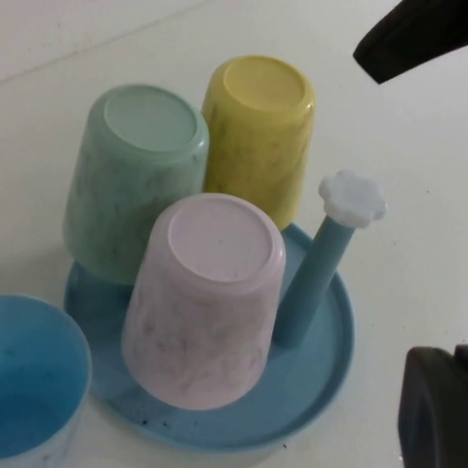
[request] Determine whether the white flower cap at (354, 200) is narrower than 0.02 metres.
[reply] no
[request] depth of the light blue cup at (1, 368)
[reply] about 0.326 metres
